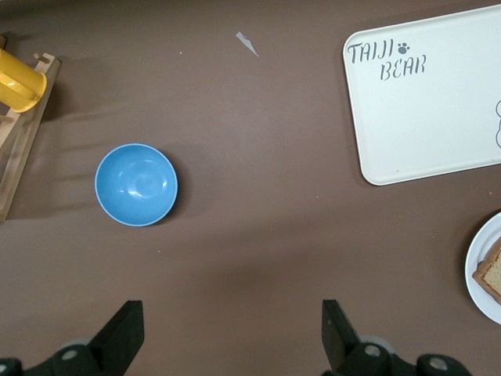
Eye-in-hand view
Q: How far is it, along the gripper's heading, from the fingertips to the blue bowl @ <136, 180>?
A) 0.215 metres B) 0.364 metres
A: B
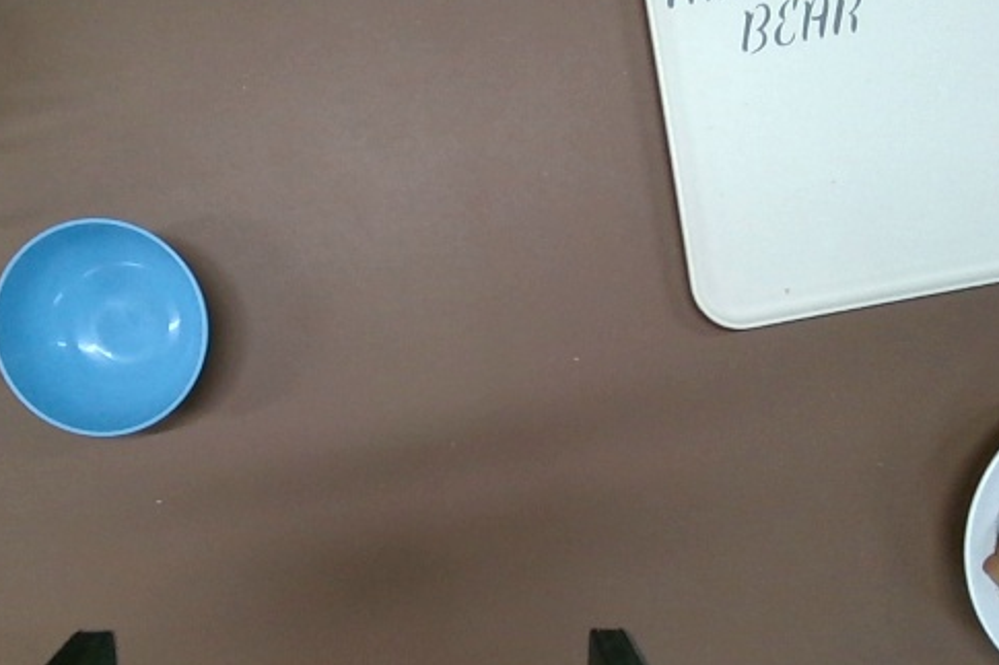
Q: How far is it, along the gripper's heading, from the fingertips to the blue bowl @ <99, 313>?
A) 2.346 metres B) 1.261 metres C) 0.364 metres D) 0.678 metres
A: C
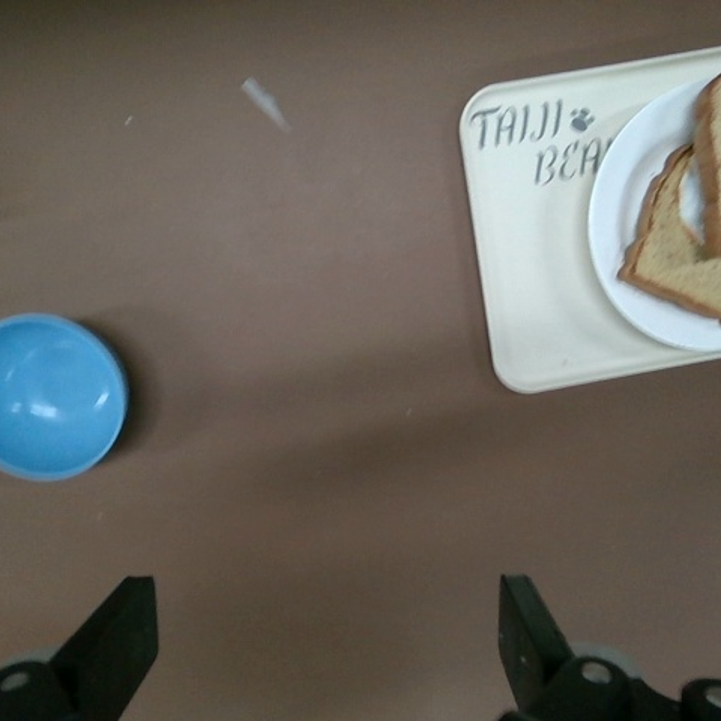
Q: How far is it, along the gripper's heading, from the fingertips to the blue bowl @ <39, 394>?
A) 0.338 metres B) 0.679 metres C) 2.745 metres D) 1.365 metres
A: A
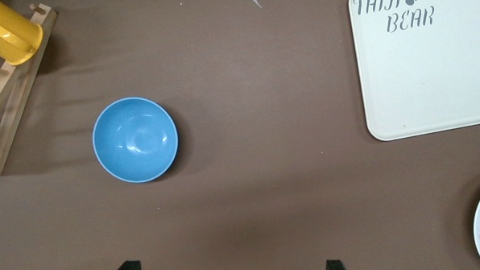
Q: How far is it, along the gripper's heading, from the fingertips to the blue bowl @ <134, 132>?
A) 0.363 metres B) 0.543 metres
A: A
